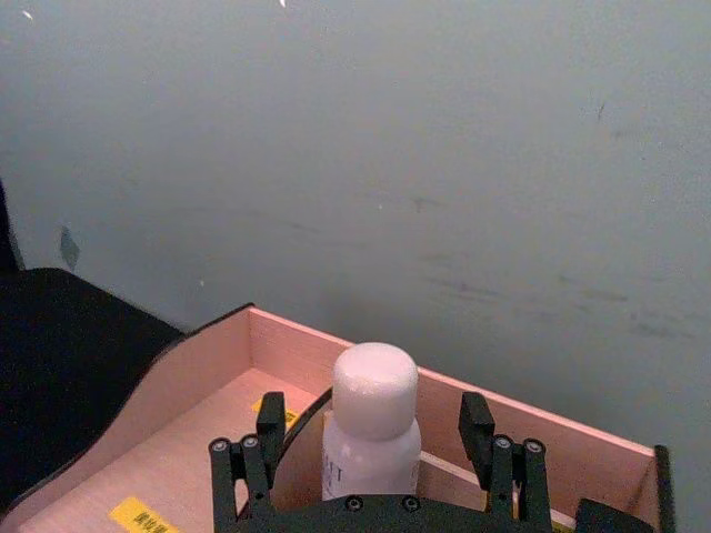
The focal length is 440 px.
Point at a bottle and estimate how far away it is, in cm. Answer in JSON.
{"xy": [371, 433], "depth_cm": 17.4}
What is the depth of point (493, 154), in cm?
28.2
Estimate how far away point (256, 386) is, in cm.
33.3
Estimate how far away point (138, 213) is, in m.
0.547
